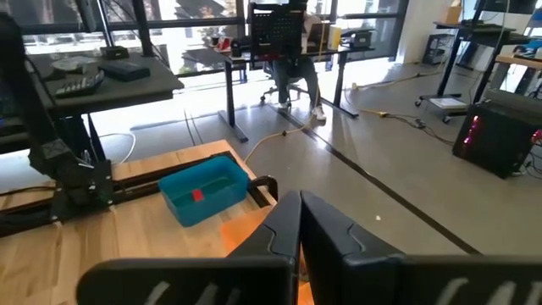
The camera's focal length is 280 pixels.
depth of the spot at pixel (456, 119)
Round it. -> 323 centimetres
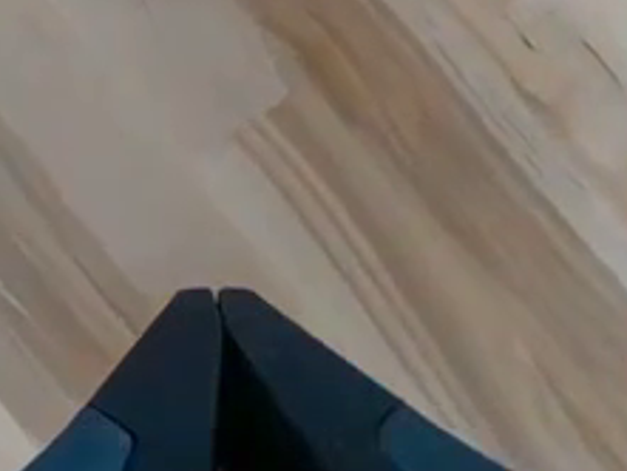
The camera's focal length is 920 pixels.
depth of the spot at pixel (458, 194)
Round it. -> 28 centimetres
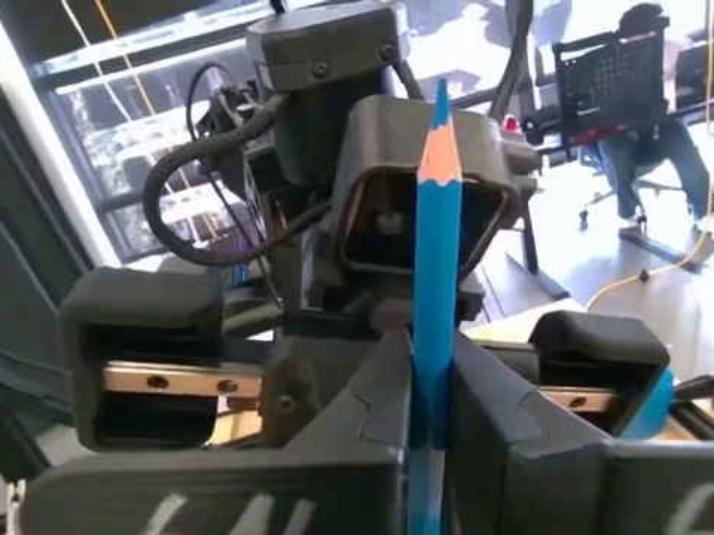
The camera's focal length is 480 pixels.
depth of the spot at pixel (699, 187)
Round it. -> 265 centimetres
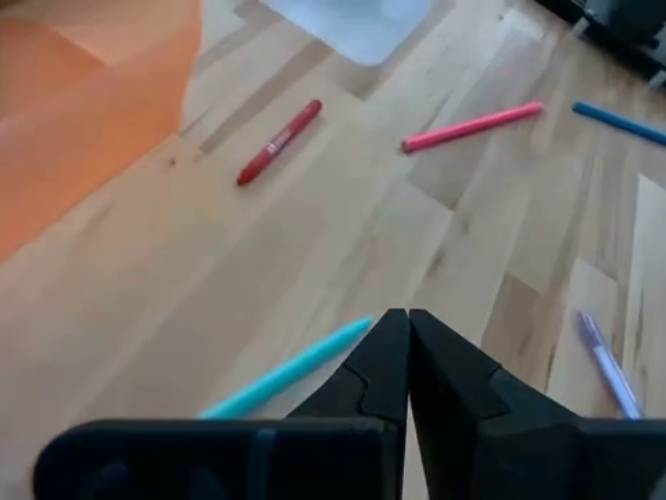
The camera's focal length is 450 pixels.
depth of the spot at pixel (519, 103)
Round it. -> 37 centimetres
